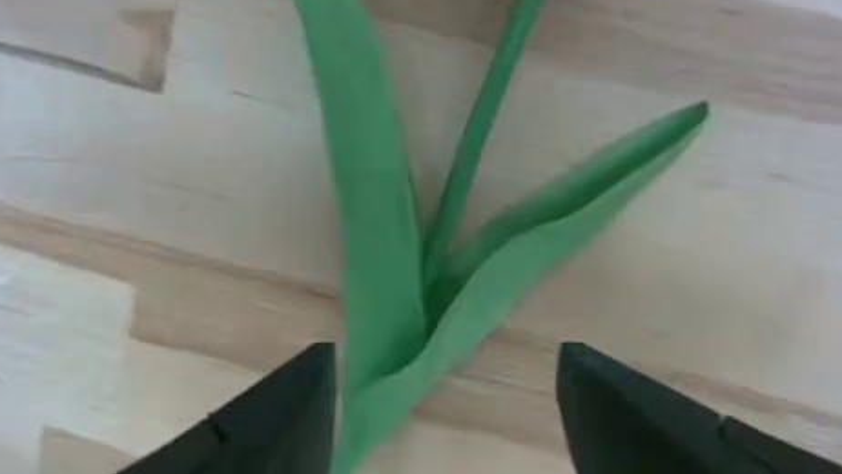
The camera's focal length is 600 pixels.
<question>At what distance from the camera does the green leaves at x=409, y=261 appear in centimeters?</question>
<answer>12.6 cm</answer>
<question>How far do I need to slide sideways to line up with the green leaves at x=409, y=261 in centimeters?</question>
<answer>left 1.0 cm</answer>
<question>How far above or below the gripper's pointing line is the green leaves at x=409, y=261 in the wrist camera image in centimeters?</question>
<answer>up 1.3 cm</answer>
